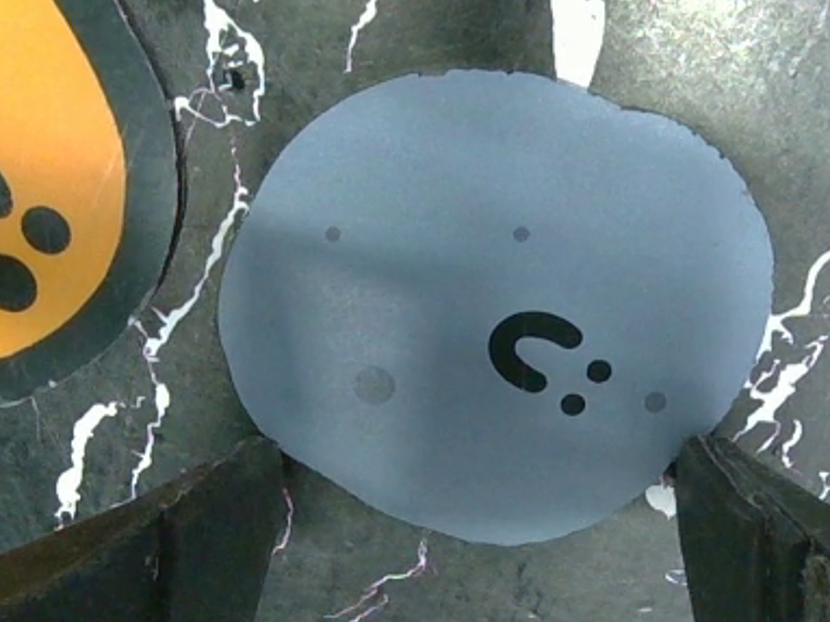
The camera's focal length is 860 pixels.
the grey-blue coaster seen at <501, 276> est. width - 0.086m
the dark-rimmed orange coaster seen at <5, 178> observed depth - 0.132m
